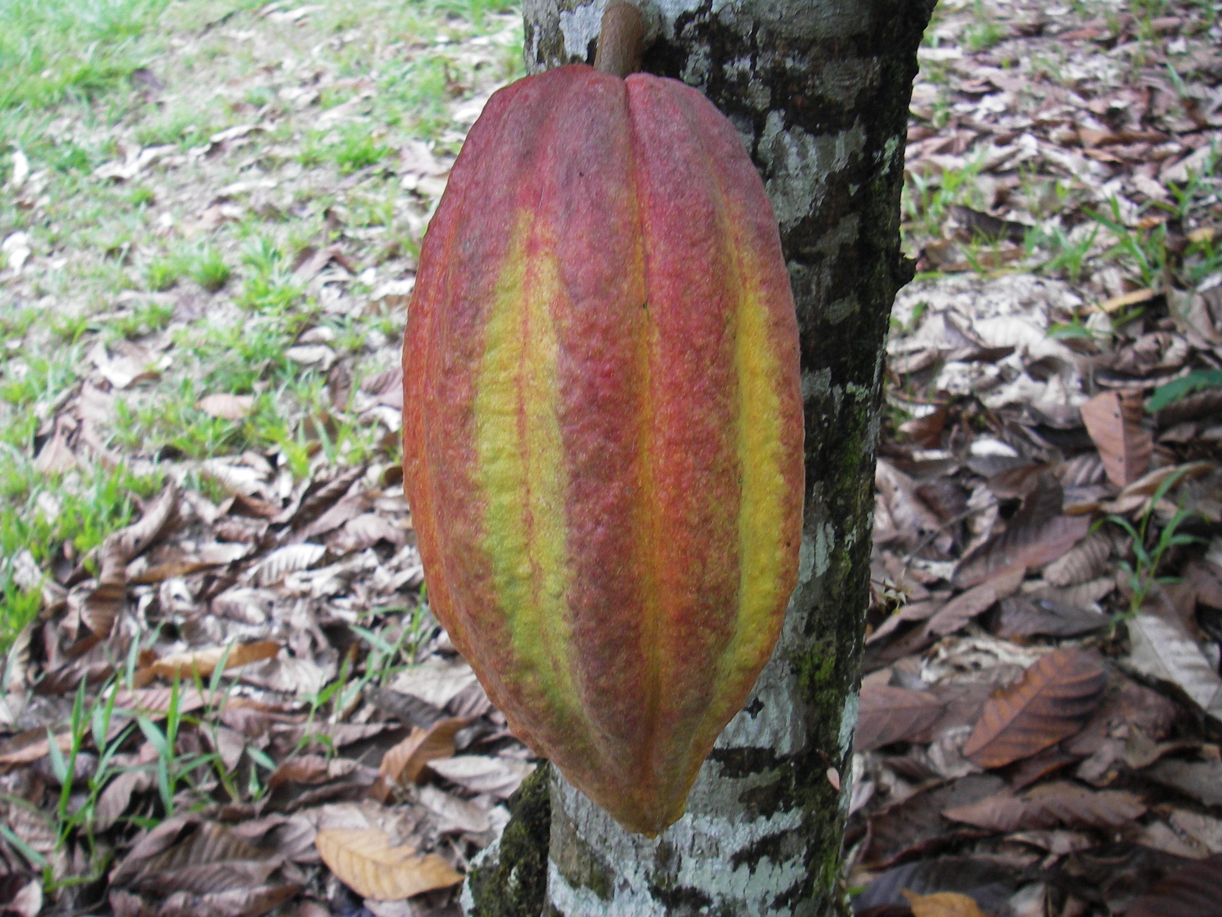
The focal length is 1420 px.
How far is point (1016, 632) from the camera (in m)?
1.41
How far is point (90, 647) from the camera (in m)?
1.50
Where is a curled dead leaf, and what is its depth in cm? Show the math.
Location: (382, 865)
Endpoints: (314, 845), (456, 884)
Apparent size = sqrt((456 - 314)**2 + (884 - 845)**2) = 147 px
Physical size ~ 13.1 cm
Depth = focal length * physical size / apparent size = 1420 * 13.1 / 147 = 126.5 cm
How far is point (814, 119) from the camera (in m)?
0.84
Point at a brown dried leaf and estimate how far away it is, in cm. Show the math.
Location: (1050, 808)
Endpoints: (942, 813), (1142, 804)
Apparent size = sqrt((1142 - 942)**2 + (813 - 804)**2) = 200 px
Physical size ~ 17.4 cm
Depth = focal length * physical size / apparent size = 1420 * 17.4 / 200 = 123.5 cm
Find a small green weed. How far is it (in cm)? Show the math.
Location: (1151, 544)
Endpoints: (1127, 616), (1174, 472)
Apparent size = sqrt((1174 - 1127)**2 + (616 - 472)**2) = 151 px
Physical size ~ 15.1 cm
Depth = focal length * physical size / apparent size = 1420 * 15.1 / 151 = 142.0 cm
